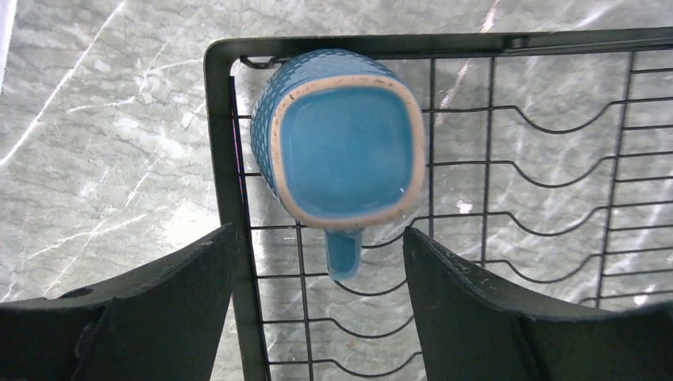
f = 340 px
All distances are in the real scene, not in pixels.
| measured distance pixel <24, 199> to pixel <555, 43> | 34.6 cm. |
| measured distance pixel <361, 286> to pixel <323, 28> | 17.7 cm. |
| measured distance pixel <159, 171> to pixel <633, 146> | 34.5 cm. |
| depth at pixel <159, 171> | 23.9 cm. |
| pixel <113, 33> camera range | 21.7 cm. |
